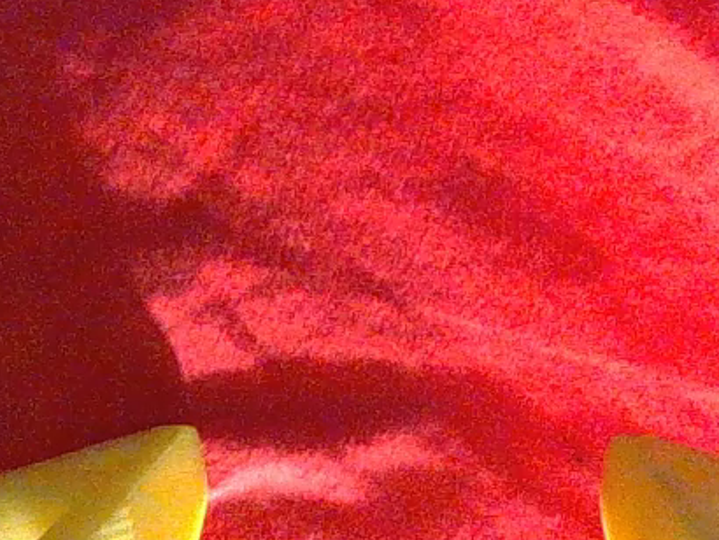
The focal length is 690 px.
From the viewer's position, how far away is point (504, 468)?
0.13m

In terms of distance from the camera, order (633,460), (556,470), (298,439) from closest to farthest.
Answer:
(633,460) < (298,439) < (556,470)

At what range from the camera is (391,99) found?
0.326 feet

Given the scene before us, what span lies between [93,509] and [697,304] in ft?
0.36

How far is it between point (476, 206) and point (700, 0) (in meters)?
0.05

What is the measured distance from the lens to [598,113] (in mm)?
109

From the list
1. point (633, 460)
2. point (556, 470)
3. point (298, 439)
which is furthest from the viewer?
point (556, 470)

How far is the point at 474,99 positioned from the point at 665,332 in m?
0.06

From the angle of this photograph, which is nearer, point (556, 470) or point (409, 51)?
point (409, 51)

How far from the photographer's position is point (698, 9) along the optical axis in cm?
10.0

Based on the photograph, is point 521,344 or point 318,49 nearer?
point 318,49

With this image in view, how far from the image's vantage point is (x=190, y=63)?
8.9cm

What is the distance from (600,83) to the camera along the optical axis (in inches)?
4.18

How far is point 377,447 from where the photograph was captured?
0.11 meters

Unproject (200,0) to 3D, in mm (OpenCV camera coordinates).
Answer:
(-21, -35, 88)

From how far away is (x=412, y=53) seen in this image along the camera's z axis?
99mm

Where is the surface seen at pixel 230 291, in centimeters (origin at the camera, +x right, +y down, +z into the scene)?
(-1.8, 0.3, 9.8)

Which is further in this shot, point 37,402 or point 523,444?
point 523,444

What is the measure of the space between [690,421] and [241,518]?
0.09 meters

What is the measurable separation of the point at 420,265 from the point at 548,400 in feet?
0.13

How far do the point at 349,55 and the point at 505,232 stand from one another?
0.126 ft

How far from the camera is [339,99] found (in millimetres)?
96

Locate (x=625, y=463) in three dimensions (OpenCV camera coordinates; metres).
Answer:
(0.034, 0.024, 0.087)
